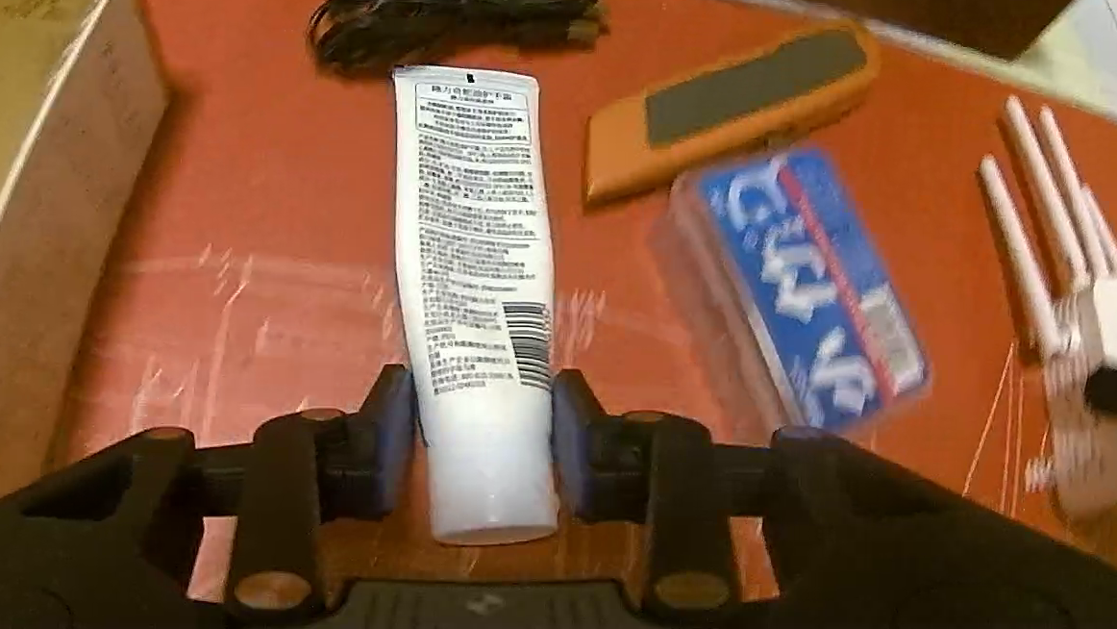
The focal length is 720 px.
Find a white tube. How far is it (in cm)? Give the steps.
Pixel: (472, 219)
Endpoints: (402, 308), (552, 300)
Size in pixels = sqrt((552 - 402)^2 + (308 - 300)^2) = 150 px
True size: about 3.4 cm
Depth = focal length * true size / size in pixels = 720 * 3.4 / 150 = 16.3 cm
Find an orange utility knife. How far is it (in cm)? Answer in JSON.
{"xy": [798, 85], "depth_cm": 22.3}
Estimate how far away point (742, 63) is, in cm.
22.3
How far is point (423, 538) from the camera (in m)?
0.158
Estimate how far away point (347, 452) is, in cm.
10.4
